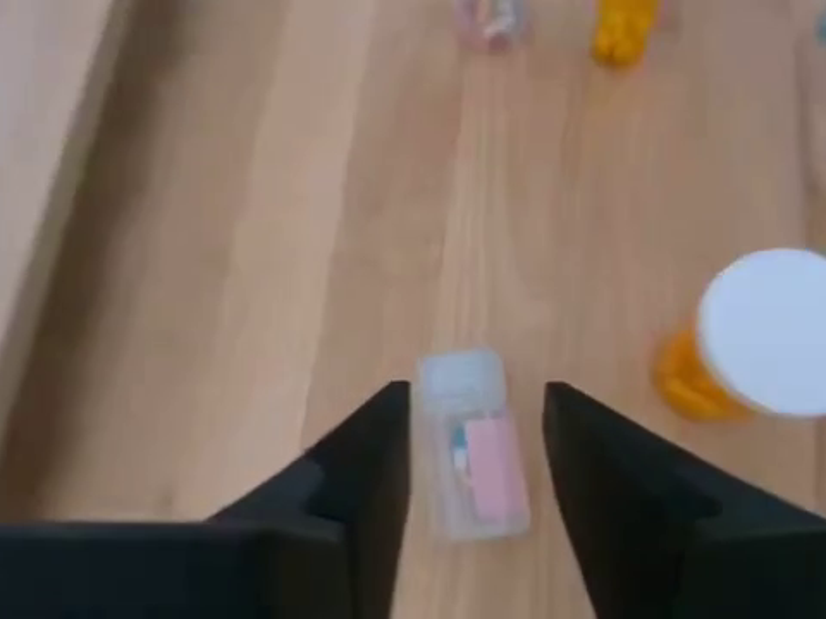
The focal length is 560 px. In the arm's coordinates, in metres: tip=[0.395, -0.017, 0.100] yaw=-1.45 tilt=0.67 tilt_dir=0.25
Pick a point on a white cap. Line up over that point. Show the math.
White cap: at (792, 315)
Going straight down, the gripper lands at: (482, 450)
Error right in the picture ≈ 0.081 m
Error up in the picture ≈ 0.027 m
Picture right, in the arm's axes = (cos(yaw), sin(yaw)) = (cos(-1.45), sin(-1.45)) = (0.121, -0.993)
Picture up, in the arm's axes = (-sin(yaw), cos(yaw)) = (0.993, 0.121)
Move = error right × picture right + error up × picture up = 0.081 × (0.121, -0.993) + 0.027 × (0.993, 0.121) = (0.037, -0.077) m
Target = tip + move = (0.395, -0.017) + (0.037, -0.077) = (0.432, -0.094) m
Distance to move = √(0.037² + (-0.077)²) = 0.085 m
Lined up before moving (within 0.02 m)? 0.085 ≥ 0.02, so no
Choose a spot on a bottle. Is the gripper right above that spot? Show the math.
Bottle: at (479, 487)
Going straight down, the gripper lands at: (482, 450)
Error right in the picture ≈ -0.002 m
Error up in the picture ≈ -0.013 m
Picture right, in the arm's axes = (cos(yaw), sin(yaw)) = (cos(-1.45), sin(-1.45)) = (0.121, -0.993)
Picture up, in the arm's axes = (-sin(yaw), cos(yaw)) = (0.993, 0.121)
Move = error right × picture right + error up × picture up = -0.002 × (0.121, -0.993) + (-0.013) × (0.993, 0.121) = (-0.013, 0.000) m
Target = tip + move = (0.395, -0.017) + (-0.013, 0.000) = (0.382, -0.017) m
Distance to move = √((-0.013)² + 0.000²) = 0.013 m
Lined up (within 0.02 m)? 0.013 < 0.02, so yes
